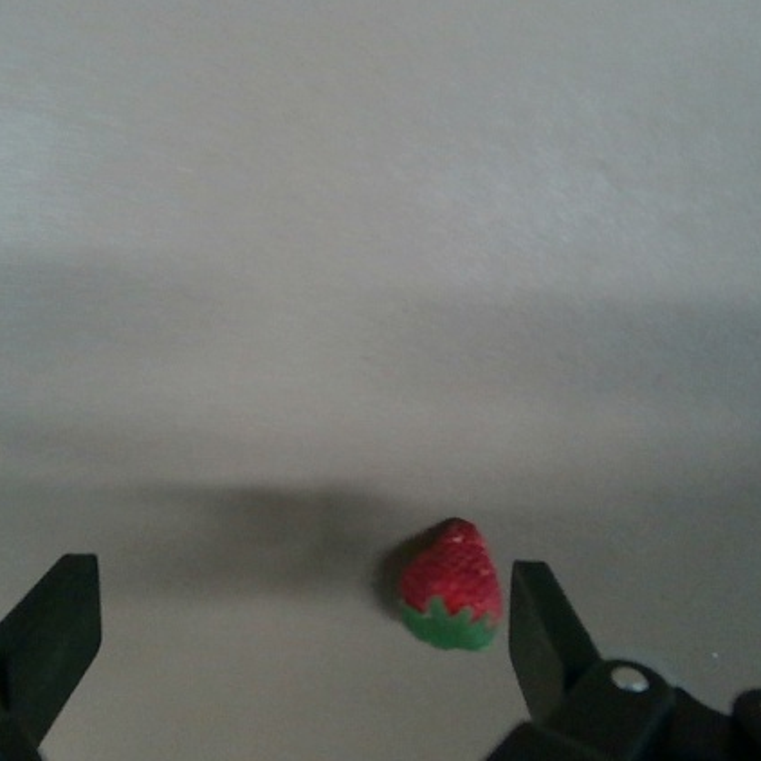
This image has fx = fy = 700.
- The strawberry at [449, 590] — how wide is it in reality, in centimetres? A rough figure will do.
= 3
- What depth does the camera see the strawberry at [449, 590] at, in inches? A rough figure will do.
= 8
